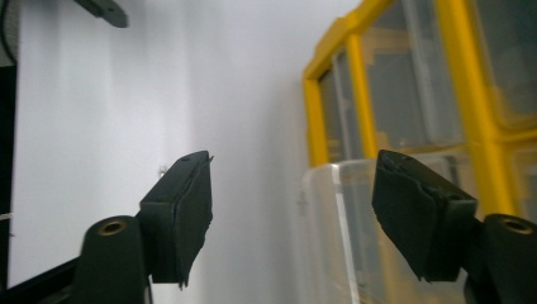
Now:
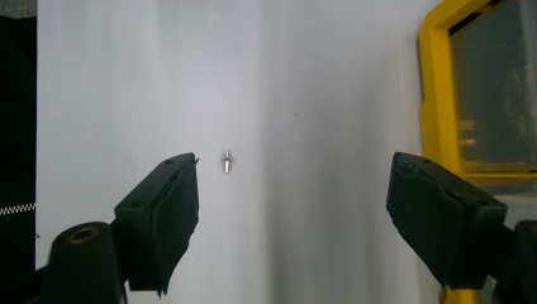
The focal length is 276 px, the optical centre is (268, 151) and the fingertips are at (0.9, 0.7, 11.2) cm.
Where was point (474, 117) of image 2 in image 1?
[338, 137]
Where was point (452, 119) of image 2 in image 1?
[323, 139]
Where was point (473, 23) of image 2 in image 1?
[329, 76]
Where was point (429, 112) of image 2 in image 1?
[310, 135]
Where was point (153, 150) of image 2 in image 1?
[109, 168]
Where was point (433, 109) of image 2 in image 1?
[312, 133]
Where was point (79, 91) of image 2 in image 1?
[51, 125]
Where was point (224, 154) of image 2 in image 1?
[161, 168]
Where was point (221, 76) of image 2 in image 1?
[158, 113]
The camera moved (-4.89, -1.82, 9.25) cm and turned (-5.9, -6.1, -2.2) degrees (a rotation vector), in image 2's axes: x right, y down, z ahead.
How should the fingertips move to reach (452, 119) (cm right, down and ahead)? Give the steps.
Match in image 1: (323, 139)
Lens distortion: small
Corrected for the turn = (323, 139) rotated by (5.9, 6.1, 2.2) degrees = (356, 112)
Parallax in x = 356 − 452 = -96 px
Pixels from centre = 356 − 268 = 88 px
Depth = (focal length × move right − pixels from centre × move ahead) ÷ parallax = (276 × (-4.89) − 88 × 9.25) ÷ (-96) = (-1349.64 − 814) ÷ (-96) = -2163.64 ÷ (-96) = 22.5 cm
Right of the camera ≈ 15.2 cm
Down from the camera ≈ -2.6 cm
Offset = (right, down, depth) − fingertips = (15.2, -2.6, 22.5) − (0.9, 0.7, 11.2) = (14.3, -3.3, 11.3) cm
Between the fingers? no
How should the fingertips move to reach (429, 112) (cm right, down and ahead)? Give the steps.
Match in image 1: (310, 135)
Lens distortion: small
Corrected for the turn = (310, 135) rotated by (5.9, 6.1, 2.2) degrees = (343, 108)
Parallax in x = 343 − 429 = -86 px
Pixels from centre = 343 − 268 = 75 px
Depth = (focal length × move right − pixels from centre × move ahead) ÷ parallax = (276 × (-4.89) − 75 × 9.25) ÷ (-86) = (-1349.64 − 693.75) ÷ (-86) = -2043.39 ÷ (-86) = 23.8 cm
Right of the camera ≈ 14.1 cm
Down from the camera ≈ -3.4 cm
Offset = (right, down, depth) − fingertips = (14.1, -3.4, 23.8) − (0.9, 0.7, 11.2) = (13.2, -4.1, 12.6) cm
Between the fingers? no
